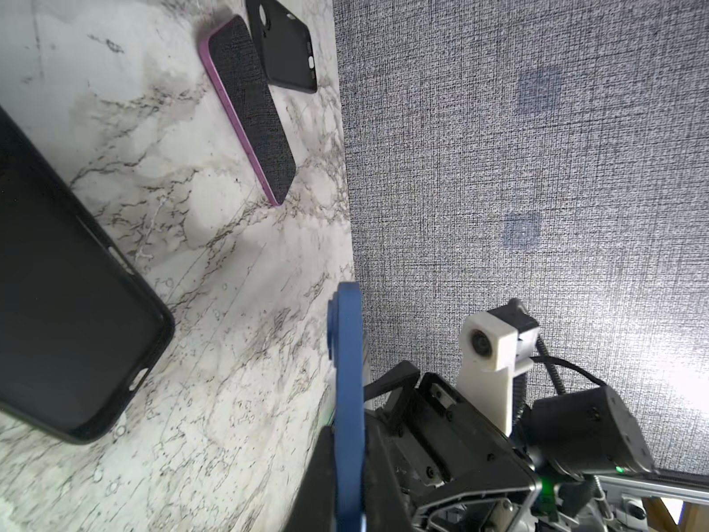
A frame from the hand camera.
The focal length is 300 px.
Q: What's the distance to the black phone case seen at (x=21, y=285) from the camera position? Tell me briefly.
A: Looks like 11.9 cm.
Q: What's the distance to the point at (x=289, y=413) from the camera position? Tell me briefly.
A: Looks like 34.6 cm.
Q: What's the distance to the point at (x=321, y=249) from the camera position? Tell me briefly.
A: Looks like 45.9 cm.
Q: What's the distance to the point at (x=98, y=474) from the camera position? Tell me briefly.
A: Looks like 14.6 cm.
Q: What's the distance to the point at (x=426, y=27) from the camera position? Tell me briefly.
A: Looks like 56.1 cm.
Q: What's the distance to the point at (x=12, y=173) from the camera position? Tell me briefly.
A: Looks like 11.4 cm.
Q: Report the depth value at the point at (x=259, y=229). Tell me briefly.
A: Roughly 29.6 cm from the viewpoint.
